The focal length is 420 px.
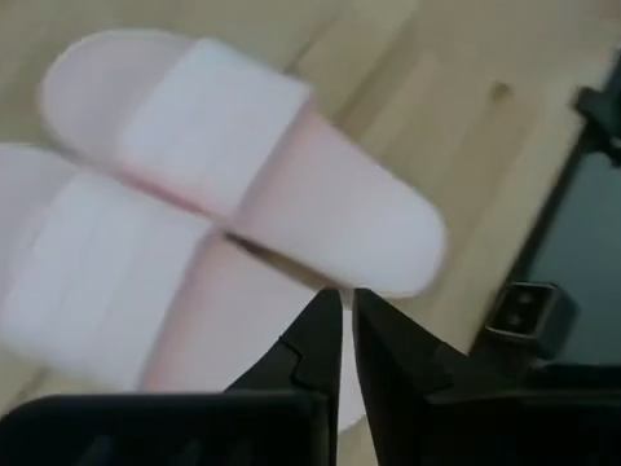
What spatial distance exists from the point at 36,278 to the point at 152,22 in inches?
6.93

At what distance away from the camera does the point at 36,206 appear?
21.6cm

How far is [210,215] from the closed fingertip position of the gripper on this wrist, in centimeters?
13.0

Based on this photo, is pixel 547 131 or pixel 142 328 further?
pixel 547 131

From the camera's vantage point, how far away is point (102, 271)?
0.192 m

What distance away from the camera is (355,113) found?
0.308 metres

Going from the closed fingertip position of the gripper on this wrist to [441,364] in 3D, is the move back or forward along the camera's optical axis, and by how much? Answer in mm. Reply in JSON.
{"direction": "back", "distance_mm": 44}

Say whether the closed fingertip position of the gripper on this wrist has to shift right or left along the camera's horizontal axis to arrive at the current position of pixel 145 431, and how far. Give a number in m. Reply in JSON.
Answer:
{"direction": "left", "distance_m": 0.025}

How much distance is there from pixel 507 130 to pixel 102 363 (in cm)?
34.2

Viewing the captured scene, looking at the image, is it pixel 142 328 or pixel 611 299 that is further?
pixel 611 299

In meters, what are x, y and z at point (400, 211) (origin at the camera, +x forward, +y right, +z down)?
(0.272, 0.058, -0.014)

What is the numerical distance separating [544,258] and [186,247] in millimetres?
295

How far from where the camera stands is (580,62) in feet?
1.287

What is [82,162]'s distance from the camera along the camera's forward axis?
8.90 inches

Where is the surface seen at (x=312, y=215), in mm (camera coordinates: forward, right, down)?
(259, 1, -11)

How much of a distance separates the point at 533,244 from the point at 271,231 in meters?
0.230

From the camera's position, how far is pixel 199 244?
0.204 meters

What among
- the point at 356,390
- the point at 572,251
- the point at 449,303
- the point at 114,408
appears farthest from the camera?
the point at 572,251

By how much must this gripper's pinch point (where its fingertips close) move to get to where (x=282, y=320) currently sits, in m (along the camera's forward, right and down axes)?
(0.137, -0.027, 0.031)

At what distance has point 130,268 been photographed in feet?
0.632

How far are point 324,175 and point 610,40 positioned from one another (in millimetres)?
357

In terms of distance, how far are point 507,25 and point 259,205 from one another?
29.0 cm

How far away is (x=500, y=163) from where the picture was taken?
346 millimetres

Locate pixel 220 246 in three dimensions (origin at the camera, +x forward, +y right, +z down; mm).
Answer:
(236, -51, 8)

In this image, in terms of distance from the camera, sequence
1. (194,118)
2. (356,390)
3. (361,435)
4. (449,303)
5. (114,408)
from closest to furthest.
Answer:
(114,408), (194,118), (356,390), (361,435), (449,303)

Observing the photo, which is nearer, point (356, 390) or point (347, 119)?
point (356, 390)

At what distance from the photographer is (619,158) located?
39.8 centimetres
